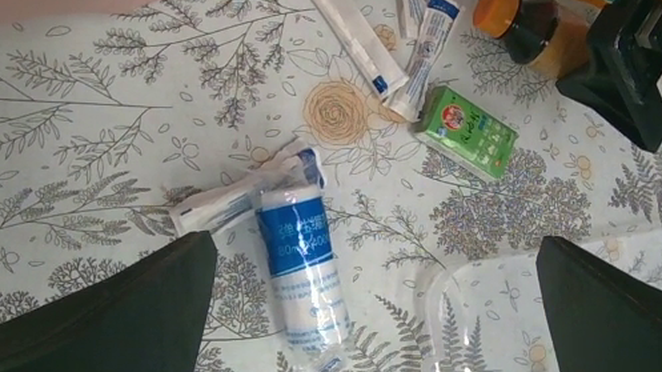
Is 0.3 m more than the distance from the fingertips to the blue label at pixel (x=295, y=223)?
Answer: yes
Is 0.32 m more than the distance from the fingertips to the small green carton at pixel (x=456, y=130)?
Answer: yes
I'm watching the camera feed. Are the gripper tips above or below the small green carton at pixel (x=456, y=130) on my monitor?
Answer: below
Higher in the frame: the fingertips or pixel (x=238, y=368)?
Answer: the fingertips
